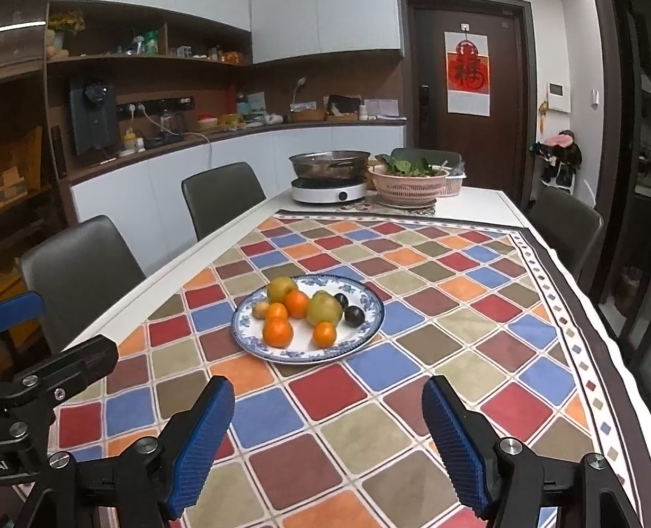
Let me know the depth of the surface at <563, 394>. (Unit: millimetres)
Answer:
287 millimetres
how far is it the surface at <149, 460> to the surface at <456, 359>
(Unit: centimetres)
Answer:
37.5 centimetres
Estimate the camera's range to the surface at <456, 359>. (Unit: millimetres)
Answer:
369 millimetres
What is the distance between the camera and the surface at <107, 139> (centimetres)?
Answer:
122.8 centimetres
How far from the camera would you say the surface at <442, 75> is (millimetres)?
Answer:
2052 millimetres
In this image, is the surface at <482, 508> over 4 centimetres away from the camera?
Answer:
yes
